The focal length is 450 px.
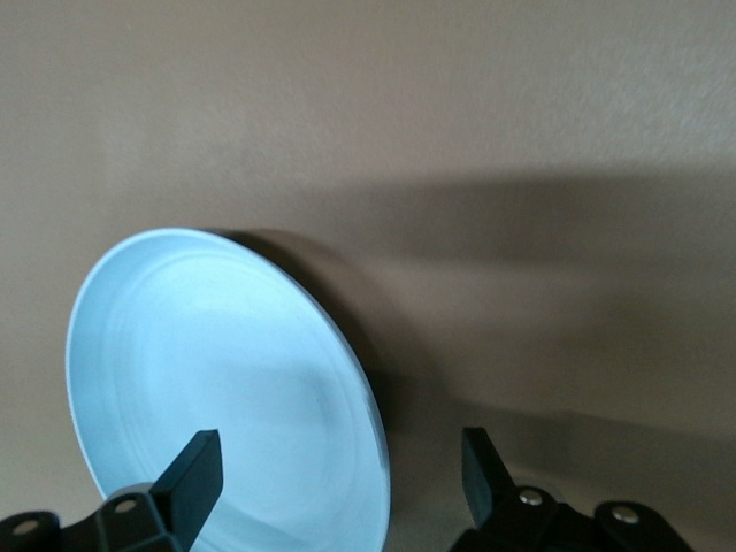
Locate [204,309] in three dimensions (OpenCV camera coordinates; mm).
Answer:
(-83, 16, 222)

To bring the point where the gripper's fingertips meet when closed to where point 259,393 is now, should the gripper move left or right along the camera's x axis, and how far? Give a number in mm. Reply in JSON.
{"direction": "left", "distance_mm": 44}

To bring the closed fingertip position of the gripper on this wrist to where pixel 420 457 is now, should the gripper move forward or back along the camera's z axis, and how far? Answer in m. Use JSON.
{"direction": "forward", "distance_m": 0.025}

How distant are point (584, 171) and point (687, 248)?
0.04 m

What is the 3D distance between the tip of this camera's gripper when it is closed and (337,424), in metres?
0.04

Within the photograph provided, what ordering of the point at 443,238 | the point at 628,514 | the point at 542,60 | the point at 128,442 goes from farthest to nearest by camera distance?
the point at 128,442
the point at 443,238
the point at 542,60
the point at 628,514

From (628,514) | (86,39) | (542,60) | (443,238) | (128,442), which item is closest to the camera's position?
(628,514)

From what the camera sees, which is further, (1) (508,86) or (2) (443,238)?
(2) (443,238)

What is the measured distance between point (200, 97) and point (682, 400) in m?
0.22

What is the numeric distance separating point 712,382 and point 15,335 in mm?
413

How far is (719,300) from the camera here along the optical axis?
0.13m

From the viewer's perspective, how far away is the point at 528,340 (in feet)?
0.52

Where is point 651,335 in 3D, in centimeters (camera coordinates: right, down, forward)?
(8.9, 1.8, 13.9)

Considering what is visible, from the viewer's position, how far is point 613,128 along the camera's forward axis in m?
0.13

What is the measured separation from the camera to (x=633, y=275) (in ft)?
0.45

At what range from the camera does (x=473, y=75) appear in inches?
5.75

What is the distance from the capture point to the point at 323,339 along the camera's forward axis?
19.1cm

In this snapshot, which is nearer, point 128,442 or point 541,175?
point 541,175

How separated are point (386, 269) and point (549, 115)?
3.08 inches

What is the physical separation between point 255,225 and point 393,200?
0.07 metres

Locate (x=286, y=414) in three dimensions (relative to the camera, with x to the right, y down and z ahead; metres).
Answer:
(-0.040, 0.065, 0.212)

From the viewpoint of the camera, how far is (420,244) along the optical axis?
16.8 cm

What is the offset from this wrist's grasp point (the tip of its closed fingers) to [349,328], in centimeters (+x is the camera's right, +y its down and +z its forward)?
(0.1, -3.8, 2.9)

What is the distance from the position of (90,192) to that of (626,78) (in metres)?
0.27

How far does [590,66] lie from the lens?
0.427ft

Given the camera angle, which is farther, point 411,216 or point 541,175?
point 411,216

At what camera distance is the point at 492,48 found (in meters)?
0.14
